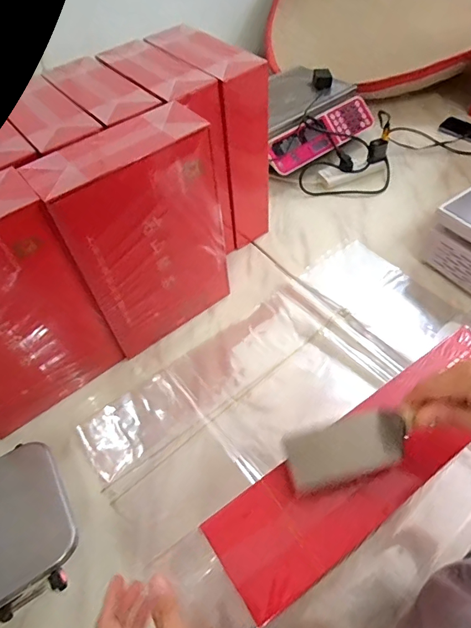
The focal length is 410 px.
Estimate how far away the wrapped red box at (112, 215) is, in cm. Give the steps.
Edge pixels: (103, 129), (206, 309)
True size ≈ 33.6 cm
Size in the image = √((206 − 103)² + (309 − 129)²) = 207 px
Depth = focal length × true size / size in the image = 410 × 33.6 / 207 = 66.6 cm
